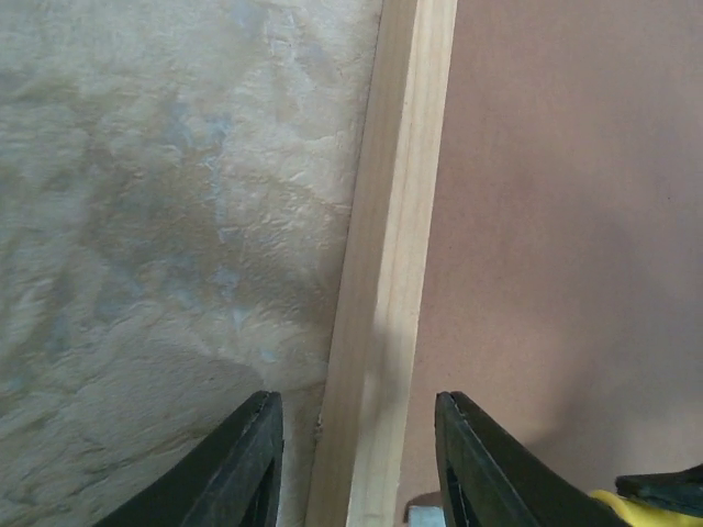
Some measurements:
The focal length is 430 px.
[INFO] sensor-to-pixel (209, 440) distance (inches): 2.8
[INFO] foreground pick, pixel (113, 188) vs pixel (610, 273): pixel (113, 188)
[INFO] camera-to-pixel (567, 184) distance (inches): 6.9
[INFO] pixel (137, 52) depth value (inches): 3.3
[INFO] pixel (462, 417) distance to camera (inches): 3.1
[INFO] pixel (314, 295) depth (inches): 4.2
